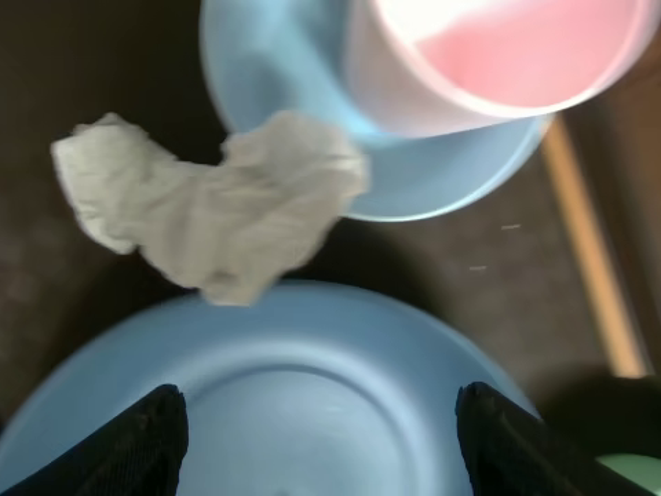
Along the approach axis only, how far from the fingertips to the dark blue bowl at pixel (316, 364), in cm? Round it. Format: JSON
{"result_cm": 8}
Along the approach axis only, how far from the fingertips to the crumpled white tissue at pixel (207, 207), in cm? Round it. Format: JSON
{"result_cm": 6}
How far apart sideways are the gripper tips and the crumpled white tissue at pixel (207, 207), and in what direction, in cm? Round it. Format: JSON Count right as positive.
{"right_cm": -3}
